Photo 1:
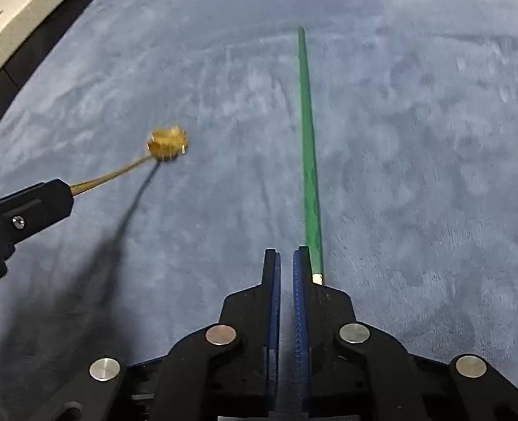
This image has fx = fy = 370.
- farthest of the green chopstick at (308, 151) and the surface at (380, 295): The green chopstick at (308, 151)
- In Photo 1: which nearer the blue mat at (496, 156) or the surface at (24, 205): The surface at (24, 205)
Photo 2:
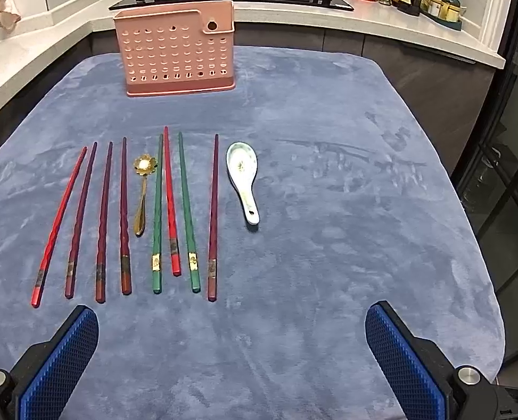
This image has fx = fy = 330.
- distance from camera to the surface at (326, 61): 638 millimeters
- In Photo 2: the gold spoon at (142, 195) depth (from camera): 356 millimeters
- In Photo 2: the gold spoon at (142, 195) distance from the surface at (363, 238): 246 millimeters
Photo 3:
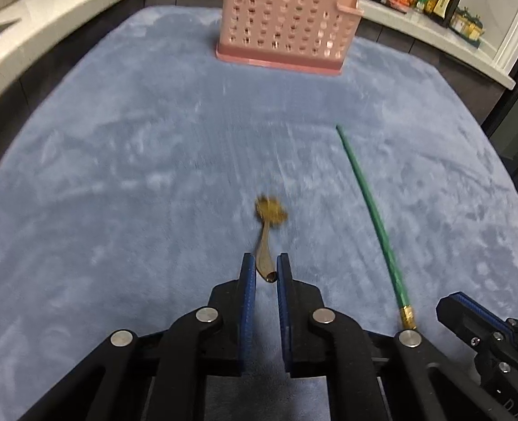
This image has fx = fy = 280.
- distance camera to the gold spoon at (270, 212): 218 millimeters
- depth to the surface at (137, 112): 256 millimeters
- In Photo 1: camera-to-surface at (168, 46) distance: 314 millimeters
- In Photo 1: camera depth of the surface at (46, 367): 187 millimeters
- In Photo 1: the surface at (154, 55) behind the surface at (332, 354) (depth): 234 millimeters
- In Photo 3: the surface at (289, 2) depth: 265 millimeters
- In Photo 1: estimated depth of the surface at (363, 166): 194 millimeters
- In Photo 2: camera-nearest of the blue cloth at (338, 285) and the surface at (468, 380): The surface at (468, 380)
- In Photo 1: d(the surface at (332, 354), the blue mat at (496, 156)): 157 millimeters
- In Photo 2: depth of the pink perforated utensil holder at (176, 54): 463 millimeters
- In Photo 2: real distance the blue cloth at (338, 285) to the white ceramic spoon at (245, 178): 156 millimeters
